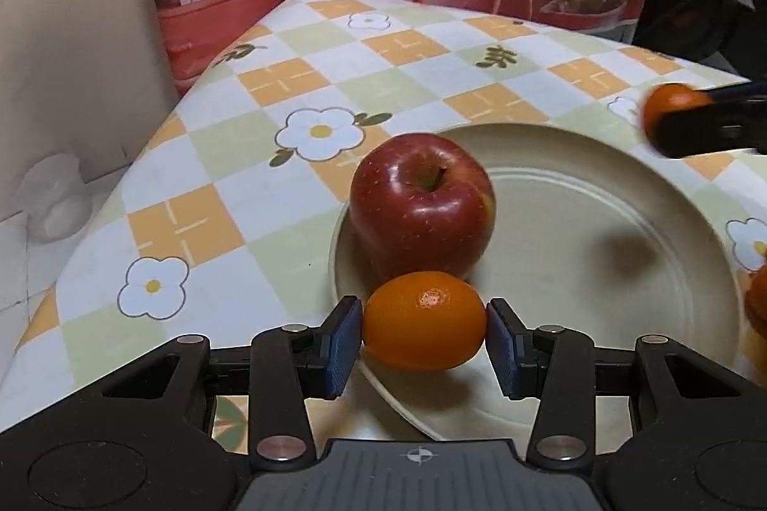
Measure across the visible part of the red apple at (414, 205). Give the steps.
Actual span ≈ 5.8 cm
Endpoints: (350, 205), (495, 205)
Apparent span = 495 − 350 = 145 px
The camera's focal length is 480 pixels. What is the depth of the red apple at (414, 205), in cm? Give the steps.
Depth = focal length × actual span ÷ apparent span = 480 × 5.8 ÷ 145 = 19.2 cm
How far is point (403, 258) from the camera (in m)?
0.18
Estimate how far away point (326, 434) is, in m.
0.17
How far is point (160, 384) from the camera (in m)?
0.08
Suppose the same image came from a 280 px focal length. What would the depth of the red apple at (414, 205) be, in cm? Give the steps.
Depth = focal length × actual span ÷ apparent span = 280 × 5.8 ÷ 145 = 11.2 cm
